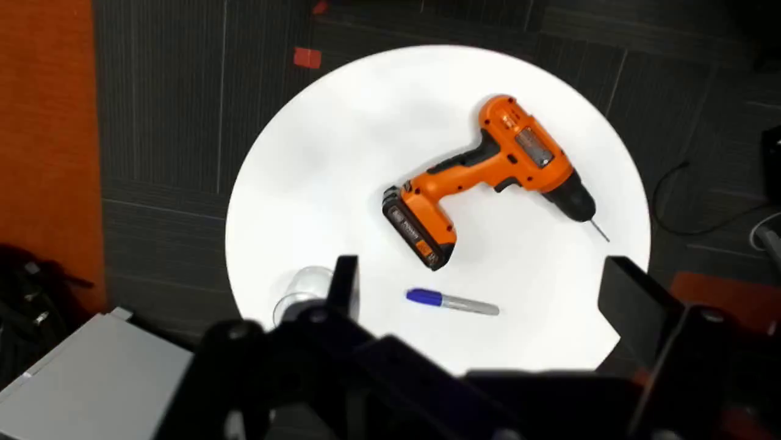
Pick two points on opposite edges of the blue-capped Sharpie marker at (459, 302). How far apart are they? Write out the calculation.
Physical span ≈ 14.1 cm
Opposite edges: (406, 293), (499, 310)
Span in the image = sqrt((499 - 406)^2 + (310 - 293)^2) = 95 px
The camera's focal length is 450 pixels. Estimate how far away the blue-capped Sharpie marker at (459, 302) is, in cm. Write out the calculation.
Distance from the camera = focal length * physical span / span in the image = 450 * 14.1 / 95 = 66.8 cm
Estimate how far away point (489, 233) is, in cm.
62.8
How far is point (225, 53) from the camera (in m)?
1.21
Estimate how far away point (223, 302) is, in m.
1.45
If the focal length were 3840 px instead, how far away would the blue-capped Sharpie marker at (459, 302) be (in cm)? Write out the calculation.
Distance from the camera = focal length * physical span / span in the image = 3840 * 14.1 / 95 = 569.9 cm
